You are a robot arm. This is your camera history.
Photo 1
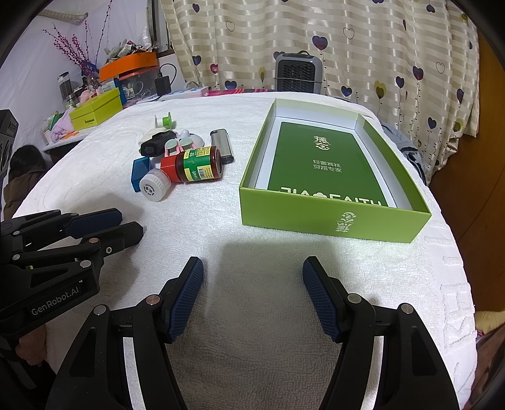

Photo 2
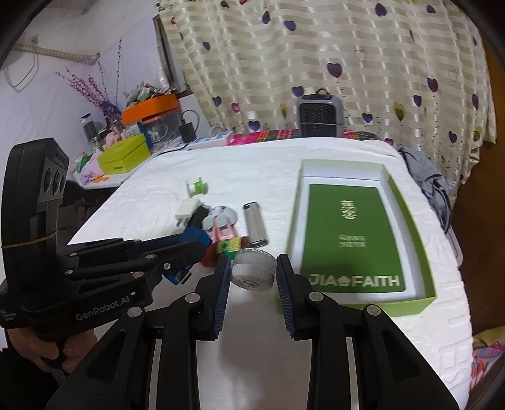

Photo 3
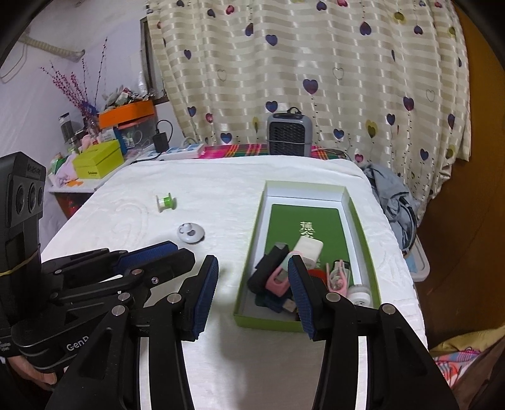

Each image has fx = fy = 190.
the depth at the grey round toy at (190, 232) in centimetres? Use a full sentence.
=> The grey round toy at (190, 232) has a depth from the camera of 27.6 cm.
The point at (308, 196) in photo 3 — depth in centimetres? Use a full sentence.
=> By my estimate, the point at (308, 196) in photo 3 is 34.1 cm from the camera.
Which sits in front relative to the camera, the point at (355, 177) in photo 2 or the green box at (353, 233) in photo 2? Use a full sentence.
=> Of the point at (355, 177) in photo 2 and the green box at (353, 233) in photo 2, the camera is closer to the green box at (353, 233) in photo 2.
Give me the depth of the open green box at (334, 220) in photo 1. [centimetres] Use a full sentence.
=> The range from the camera to the open green box at (334, 220) in photo 1 is 12.2 cm.
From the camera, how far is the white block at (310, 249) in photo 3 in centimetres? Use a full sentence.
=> By my estimate, the white block at (310, 249) in photo 3 is 22.6 cm from the camera.
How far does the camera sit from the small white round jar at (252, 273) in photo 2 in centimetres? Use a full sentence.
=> The z-distance from the camera to the small white round jar at (252, 273) in photo 2 is 10.5 cm.
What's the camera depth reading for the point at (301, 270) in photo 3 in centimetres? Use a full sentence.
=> By my estimate, the point at (301, 270) in photo 3 is 9.9 cm from the camera.
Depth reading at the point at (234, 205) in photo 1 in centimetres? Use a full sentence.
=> In camera coordinates, the point at (234, 205) in photo 1 has a depth of 16.2 cm.
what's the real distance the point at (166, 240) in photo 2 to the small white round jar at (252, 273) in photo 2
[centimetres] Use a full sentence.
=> In the real scene, the point at (166, 240) in photo 2 and the small white round jar at (252, 273) in photo 2 are separated by 8.9 cm, point to point.
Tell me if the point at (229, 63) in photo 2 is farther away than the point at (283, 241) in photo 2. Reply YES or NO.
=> YES
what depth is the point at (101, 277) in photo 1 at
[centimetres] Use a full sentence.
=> Measured from the camera, the point at (101, 277) in photo 1 is 11.2 cm away.
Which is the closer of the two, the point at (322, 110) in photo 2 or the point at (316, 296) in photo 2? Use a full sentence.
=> Measured from the camera, the closer of the point at (322, 110) in photo 2 and the point at (316, 296) in photo 2 is the point at (316, 296) in photo 2.
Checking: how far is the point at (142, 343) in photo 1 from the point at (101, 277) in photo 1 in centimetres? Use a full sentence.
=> The direct distance between the point at (142, 343) in photo 1 and the point at (101, 277) in photo 1 works out to 10.4 cm.
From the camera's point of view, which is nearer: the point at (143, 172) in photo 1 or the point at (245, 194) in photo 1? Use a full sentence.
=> The nearer to the camera, of the point at (143, 172) in photo 1 and the point at (245, 194) in photo 1, is the point at (245, 194) in photo 1.
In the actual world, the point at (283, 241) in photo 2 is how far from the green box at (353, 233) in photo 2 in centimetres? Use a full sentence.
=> Between the point at (283, 241) in photo 2 and the green box at (353, 233) in photo 2, the distance is 8.9 cm.
